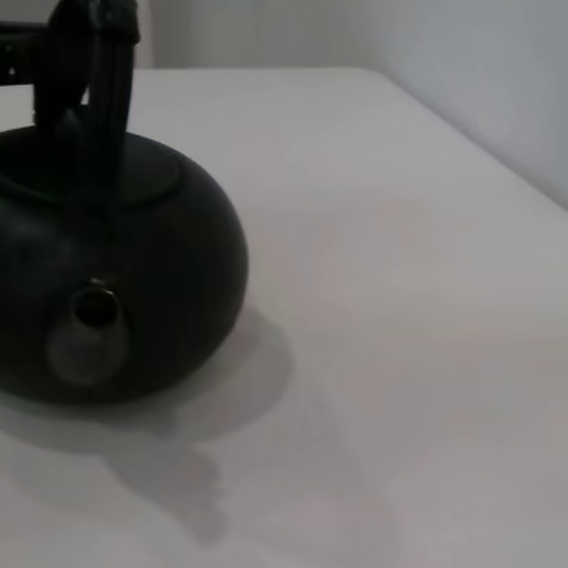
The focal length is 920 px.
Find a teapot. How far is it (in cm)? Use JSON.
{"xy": [73, 274], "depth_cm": 31.1}
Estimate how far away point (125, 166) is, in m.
0.330
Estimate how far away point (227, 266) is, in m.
0.349
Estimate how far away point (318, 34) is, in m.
0.887
